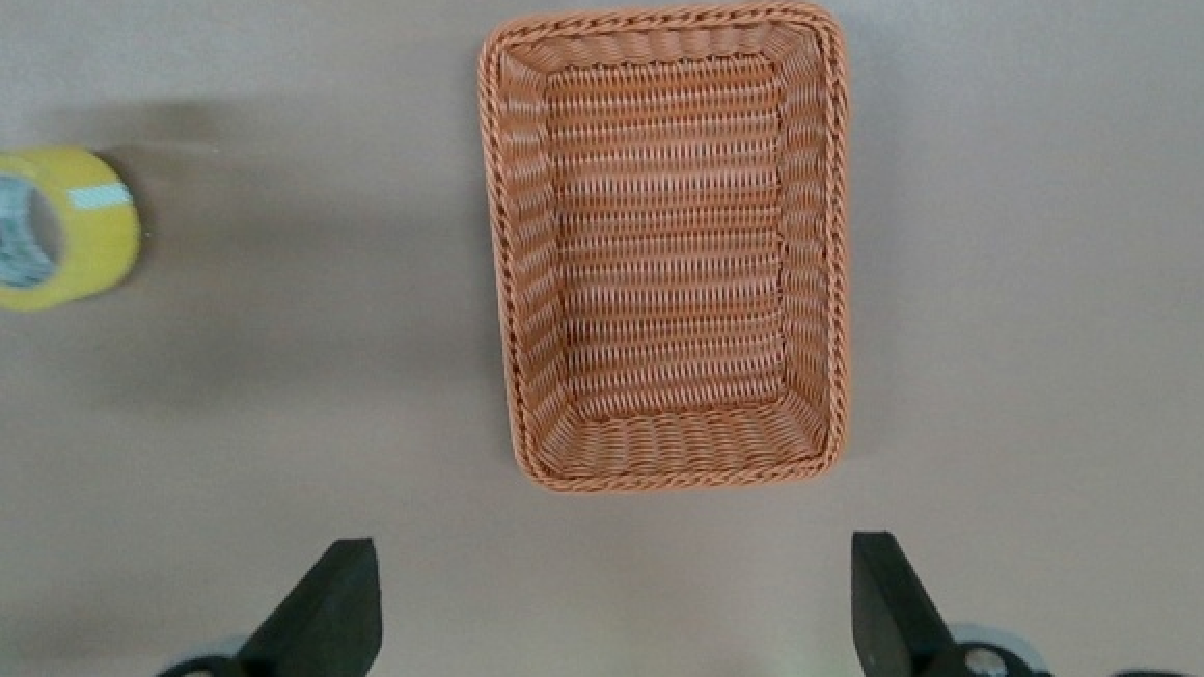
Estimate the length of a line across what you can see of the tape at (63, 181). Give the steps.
Real size ≈ 10.9 cm
Opposite edges: (70, 148), (70, 300)
Size in pixels = 300 - 148 = 152 px
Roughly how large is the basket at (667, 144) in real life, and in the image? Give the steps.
Real size ≈ 33.9 cm
Opposite edges: (658, 9), (690, 485)
Size in pixels = sqrt((690 - 658)^2 + (485 - 9)^2) = 477 px
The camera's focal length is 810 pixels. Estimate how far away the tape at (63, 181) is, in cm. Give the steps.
Depth = focal length * real size / size in pixels = 810 * 10.9 / 152 = 58.1 cm
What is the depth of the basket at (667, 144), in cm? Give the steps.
Depth = focal length * real size / size in pixels = 810 * 33.9 / 477 = 57.6 cm
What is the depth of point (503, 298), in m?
0.564
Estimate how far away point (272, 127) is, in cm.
60.2
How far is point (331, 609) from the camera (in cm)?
12.7
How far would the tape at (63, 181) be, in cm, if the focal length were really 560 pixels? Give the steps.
Depth = focal length * real size / size in pixels = 560 * 10.9 / 152 = 40.2 cm
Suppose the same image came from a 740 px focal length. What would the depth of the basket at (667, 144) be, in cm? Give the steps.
Depth = focal length * real size / size in pixels = 740 * 33.9 / 477 = 52.6 cm
